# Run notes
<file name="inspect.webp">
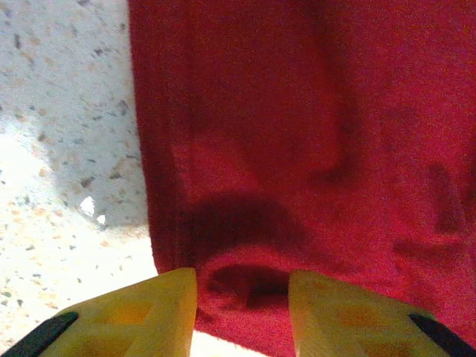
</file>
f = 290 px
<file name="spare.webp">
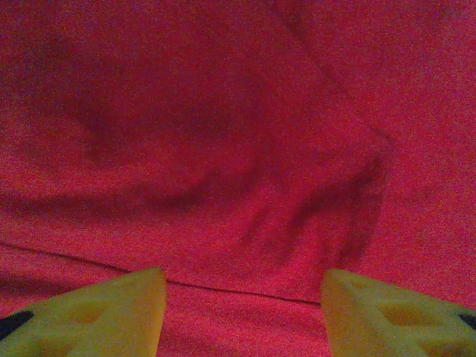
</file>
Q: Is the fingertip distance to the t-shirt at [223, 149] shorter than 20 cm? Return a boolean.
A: true
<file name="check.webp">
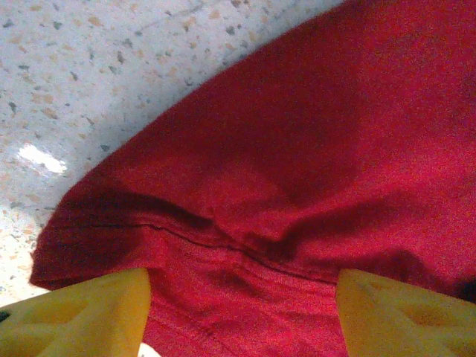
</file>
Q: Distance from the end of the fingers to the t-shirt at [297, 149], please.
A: 5.2 cm
